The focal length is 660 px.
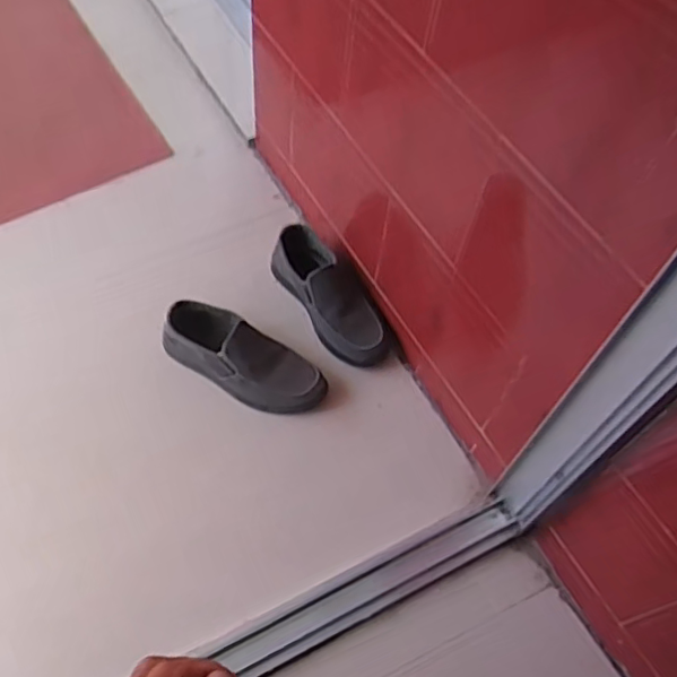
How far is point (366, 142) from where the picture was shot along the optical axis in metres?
0.965

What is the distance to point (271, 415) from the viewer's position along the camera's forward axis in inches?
40.34

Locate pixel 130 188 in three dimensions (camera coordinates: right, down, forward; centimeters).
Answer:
(-40.6, -29.1, 128.6)

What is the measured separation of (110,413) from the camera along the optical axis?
1044 millimetres

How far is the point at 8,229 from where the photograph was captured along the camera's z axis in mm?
1202

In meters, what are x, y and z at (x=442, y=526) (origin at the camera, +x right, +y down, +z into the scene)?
(0.152, 0.277, 0.970)

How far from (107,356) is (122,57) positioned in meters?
0.742

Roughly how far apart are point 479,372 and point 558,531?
0.231 metres

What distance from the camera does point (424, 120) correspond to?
2.733 ft

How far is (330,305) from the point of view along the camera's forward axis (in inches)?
42.10

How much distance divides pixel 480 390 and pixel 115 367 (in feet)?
1.958

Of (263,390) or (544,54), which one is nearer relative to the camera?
(544,54)

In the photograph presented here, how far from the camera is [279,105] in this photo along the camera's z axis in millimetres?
1184

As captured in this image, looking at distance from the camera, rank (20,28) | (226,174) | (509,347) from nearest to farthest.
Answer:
(509,347)
(226,174)
(20,28)

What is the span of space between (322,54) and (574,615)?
2.772 ft

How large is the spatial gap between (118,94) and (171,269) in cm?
46.5

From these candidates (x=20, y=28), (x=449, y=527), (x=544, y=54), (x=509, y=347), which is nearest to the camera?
(x=544, y=54)

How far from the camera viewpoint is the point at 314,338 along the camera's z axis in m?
1.102

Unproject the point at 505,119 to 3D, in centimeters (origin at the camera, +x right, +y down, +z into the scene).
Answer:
(16.5, -21.7, 71.3)

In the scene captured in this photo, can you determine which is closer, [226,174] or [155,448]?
[155,448]

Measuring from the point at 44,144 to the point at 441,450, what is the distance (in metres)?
1.014

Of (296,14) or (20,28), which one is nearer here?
(296,14)

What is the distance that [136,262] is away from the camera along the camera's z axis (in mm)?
1215
